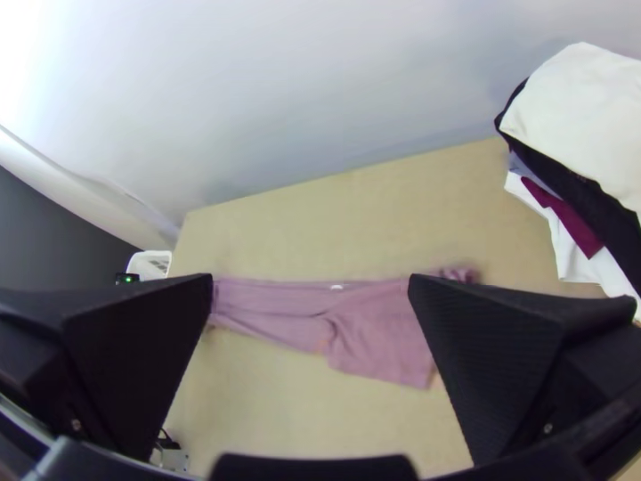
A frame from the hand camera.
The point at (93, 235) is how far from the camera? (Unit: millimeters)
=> 1425
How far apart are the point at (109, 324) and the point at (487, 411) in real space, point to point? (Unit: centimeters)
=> 9.0
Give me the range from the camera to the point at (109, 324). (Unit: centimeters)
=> 5.2
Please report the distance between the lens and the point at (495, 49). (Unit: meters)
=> 0.347
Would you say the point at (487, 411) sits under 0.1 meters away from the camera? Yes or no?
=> Yes
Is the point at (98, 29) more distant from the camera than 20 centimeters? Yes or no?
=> Yes
